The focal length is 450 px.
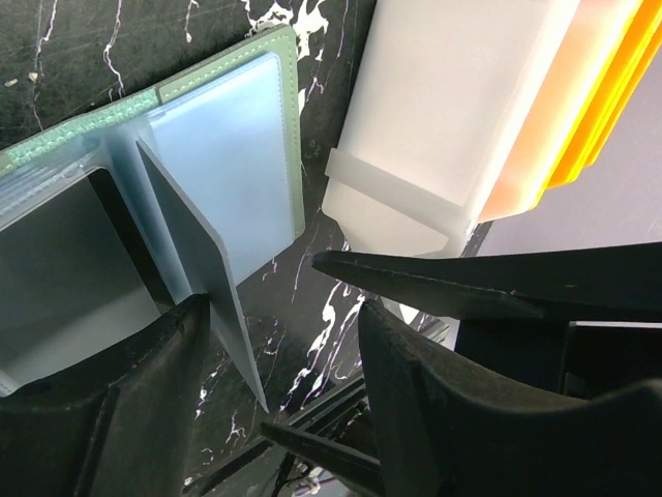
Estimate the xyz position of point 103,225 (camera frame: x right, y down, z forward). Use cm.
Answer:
(-6.9, -0.7, 12.9)

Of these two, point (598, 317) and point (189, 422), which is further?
point (598, 317)

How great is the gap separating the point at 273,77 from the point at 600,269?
123mm

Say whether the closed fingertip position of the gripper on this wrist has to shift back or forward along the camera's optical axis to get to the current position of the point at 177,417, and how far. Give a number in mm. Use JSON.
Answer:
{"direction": "back", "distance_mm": 44}

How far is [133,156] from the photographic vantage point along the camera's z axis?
128 millimetres

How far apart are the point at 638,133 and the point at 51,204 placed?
0.632m

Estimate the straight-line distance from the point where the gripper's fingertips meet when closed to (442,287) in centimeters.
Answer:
5.5

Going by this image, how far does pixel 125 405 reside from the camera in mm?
71

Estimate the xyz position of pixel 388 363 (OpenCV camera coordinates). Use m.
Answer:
(0.013, 0.027, 0.106)

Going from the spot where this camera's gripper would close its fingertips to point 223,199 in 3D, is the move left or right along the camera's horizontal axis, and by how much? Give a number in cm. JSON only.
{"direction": "left", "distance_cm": 2.4}

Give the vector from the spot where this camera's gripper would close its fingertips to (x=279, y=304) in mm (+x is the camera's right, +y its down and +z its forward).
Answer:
(-14, 14, 114)

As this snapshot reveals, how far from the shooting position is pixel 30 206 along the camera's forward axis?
111mm

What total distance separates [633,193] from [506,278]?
0.520 metres

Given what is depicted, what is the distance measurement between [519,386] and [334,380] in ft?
1.142

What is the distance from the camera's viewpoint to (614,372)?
0.524 ft

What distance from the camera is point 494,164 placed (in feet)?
0.592

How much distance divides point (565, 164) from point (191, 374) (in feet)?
1.155

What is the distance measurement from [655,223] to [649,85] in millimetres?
158

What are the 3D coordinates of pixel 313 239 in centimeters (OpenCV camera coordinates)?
(-1.0, -0.5, 25.6)

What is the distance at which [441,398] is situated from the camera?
0.072 m

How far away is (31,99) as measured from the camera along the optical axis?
0.106m

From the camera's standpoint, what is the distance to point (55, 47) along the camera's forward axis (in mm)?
105

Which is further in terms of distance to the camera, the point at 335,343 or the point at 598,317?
the point at 335,343

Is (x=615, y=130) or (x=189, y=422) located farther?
(x=615, y=130)

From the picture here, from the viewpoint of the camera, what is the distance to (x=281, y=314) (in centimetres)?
26.8

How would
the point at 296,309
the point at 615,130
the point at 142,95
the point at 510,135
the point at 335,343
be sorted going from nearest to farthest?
the point at 142,95
the point at 510,135
the point at 296,309
the point at 335,343
the point at 615,130

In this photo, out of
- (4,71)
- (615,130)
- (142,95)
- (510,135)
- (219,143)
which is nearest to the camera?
(4,71)
